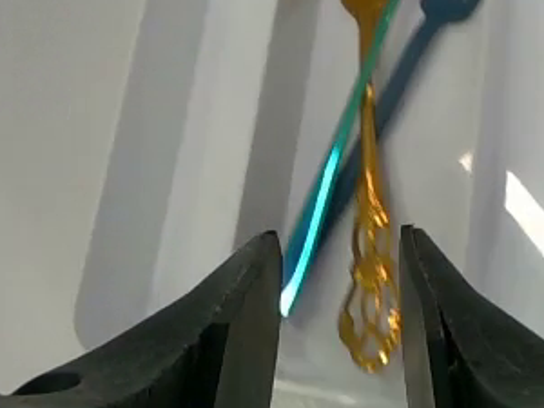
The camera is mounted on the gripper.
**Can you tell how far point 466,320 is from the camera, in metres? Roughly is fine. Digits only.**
0.09

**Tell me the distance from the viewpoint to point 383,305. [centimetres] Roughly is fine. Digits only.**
25

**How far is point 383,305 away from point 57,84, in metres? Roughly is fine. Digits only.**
0.20

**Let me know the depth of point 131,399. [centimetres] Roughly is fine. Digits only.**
7

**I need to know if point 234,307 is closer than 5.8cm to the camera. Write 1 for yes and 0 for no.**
0

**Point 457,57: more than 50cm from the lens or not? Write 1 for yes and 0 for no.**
0

